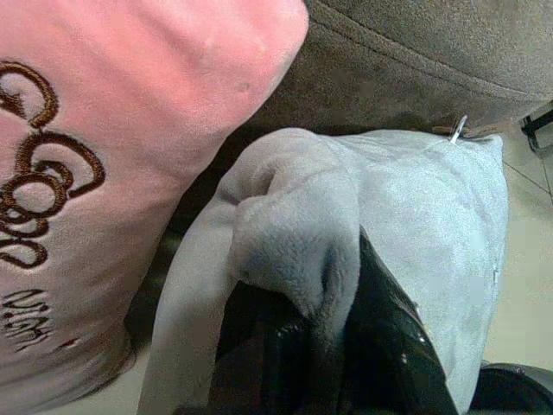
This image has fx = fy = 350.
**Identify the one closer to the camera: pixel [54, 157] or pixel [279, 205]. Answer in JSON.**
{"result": "pixel [279, 205]"}

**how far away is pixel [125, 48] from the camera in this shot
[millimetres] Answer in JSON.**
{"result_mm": 103}

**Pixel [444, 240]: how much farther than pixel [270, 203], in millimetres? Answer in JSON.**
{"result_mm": 76}

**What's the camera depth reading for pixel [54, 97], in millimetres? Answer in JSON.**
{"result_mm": 103}

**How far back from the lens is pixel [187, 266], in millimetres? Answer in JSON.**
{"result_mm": 121}

